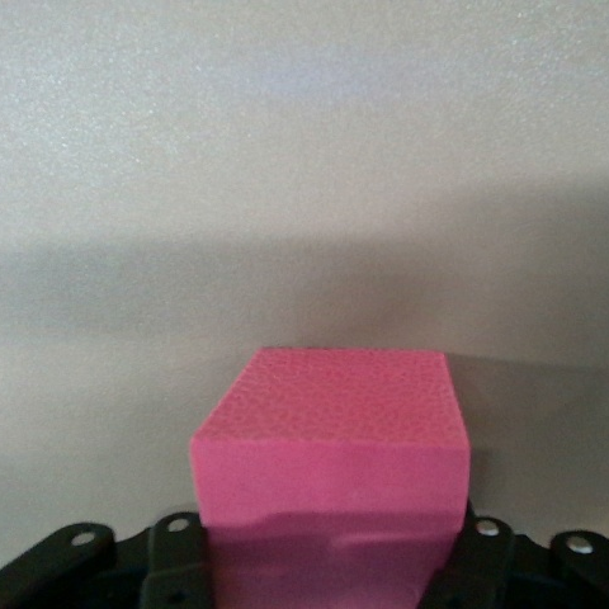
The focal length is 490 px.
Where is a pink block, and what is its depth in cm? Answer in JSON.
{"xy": [331, 453], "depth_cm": 10.6}
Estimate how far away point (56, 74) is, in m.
0.137
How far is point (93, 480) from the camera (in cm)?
17.5
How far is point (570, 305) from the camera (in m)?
0.150
